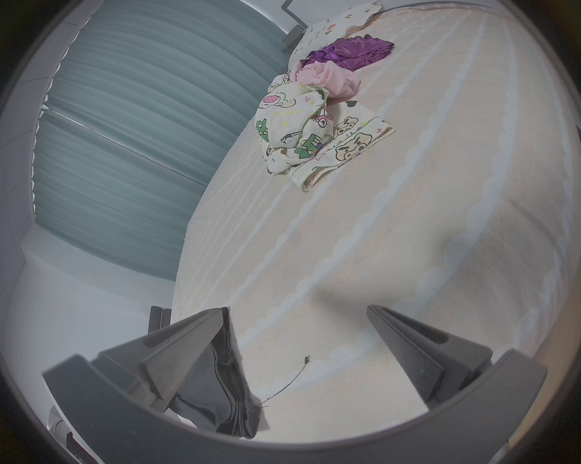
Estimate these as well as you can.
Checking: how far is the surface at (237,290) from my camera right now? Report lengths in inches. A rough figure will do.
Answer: 10
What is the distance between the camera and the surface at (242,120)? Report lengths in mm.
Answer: 1240
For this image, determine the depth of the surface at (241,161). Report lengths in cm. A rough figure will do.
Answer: 57
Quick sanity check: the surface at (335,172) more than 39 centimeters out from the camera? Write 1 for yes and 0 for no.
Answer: 0
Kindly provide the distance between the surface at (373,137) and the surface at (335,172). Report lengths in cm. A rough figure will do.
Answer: 6
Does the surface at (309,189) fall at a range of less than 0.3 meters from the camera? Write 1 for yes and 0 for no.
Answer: 1
